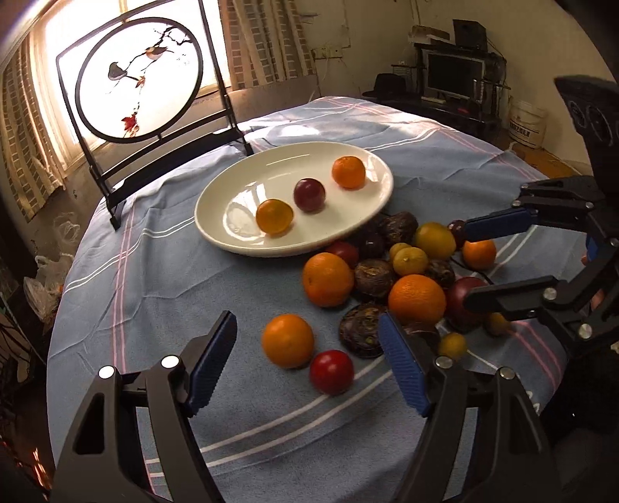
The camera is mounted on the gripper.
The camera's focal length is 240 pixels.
Tell me the distance between the point at [226, 401] and the point at [344, 62]. I need it in cm.
161.2
Measure the straight-line distance from the point at [324, 168] to the point at [466, 426]. I need it in cm.
36.4
Estimate the true distance between the point at [150, 250] and the point at [279, 305]. I need it in cm.
21.4
Of the two, the point at [150, 250] and the point at [226, 401], which one is farther back?
point at [150, 250]
nearer the camera? the point at [109, 203] or the point at [279, 305]
point at [279, 305]
